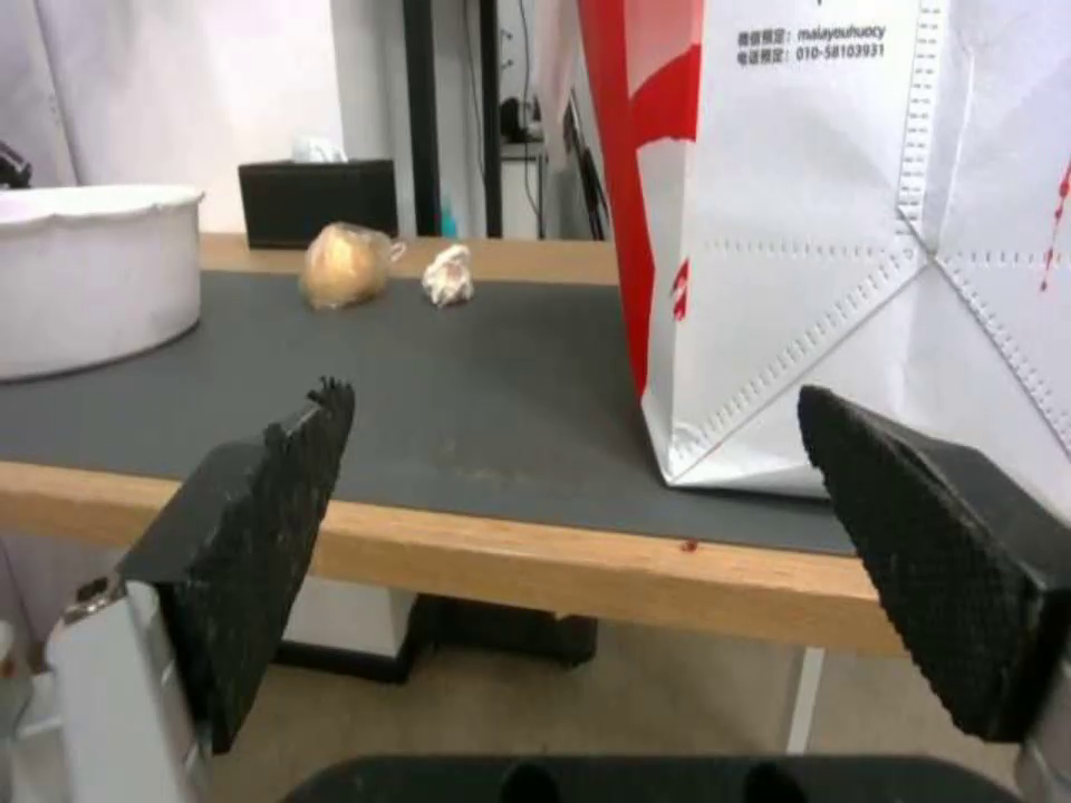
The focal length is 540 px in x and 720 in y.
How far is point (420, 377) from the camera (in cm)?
42.7
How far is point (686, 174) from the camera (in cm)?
25.3
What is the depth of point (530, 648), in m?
1.278
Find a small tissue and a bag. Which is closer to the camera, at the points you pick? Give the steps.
Small tissue: at (447, 277), depth ≈ 57.4 cm
Bag: at (838, 176), depth ≈ 23.4 cm
Depths: 23.4 < 57.4
Closer to the camera: bag
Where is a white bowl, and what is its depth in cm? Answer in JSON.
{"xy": [98, 260], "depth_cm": 41.4}
